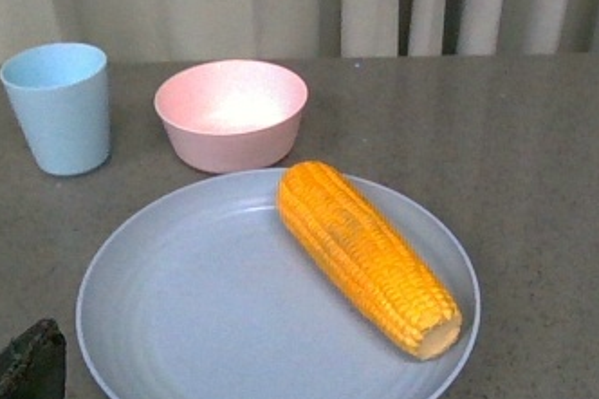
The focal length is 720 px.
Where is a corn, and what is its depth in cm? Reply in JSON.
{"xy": [368, 257], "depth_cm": 40.5}
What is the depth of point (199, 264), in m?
0.463
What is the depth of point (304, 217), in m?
0.450
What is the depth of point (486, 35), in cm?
73.0
